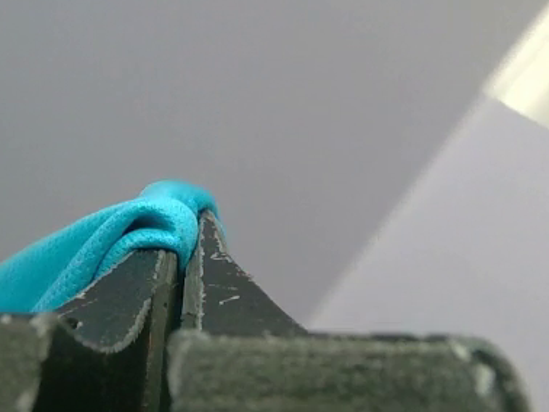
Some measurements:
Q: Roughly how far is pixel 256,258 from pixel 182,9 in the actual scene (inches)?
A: ~16.0 in
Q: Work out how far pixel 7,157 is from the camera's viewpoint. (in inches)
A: Depth: 21.4 in.
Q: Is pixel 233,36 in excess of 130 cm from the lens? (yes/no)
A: No.
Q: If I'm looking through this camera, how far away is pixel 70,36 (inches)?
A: The depth is 20.6 in.
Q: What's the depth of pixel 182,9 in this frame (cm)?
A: That's 58.0 cm.
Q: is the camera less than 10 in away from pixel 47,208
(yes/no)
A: No.
